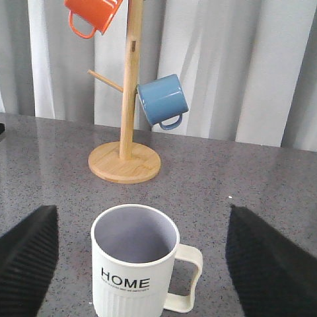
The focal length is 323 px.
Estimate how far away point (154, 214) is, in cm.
33.7
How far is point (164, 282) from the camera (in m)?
0.300
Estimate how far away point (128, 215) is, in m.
0.344
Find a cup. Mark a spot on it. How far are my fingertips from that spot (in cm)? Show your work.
Where the fingertips would meet: pixel (149, 239), depth ~ 11.7 cm
Cup: pixel (134, 272), depth ~ 27.5 cm
Forward = object depth - fingertip depth = 27.5 - 11.7 = 15.8 cm
Right of the fingertips ~ -1.1 cm
Down from the fingertips ~ 7.0 cm
Total distance = sqrt(forward**2 + right**2 + down**2) = sqrt(15.8**2 + (-1.1)**2 + 7.0**2) = 17.3 cm
